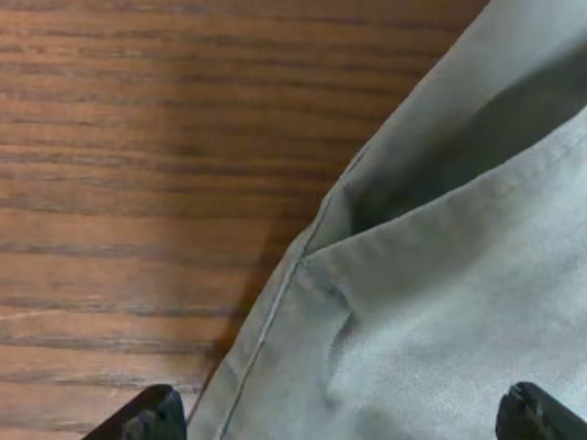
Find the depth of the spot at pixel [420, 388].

approximately 14.5 centimetres

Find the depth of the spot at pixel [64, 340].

approximately 14.9 centimetres

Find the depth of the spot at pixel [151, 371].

approximately 14.8 centimetres

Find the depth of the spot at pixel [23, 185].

approximately 14.8 centimetres

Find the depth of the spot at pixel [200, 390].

approximately 14.8 centimetres

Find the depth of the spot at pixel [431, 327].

approximately 14.5 centimetres

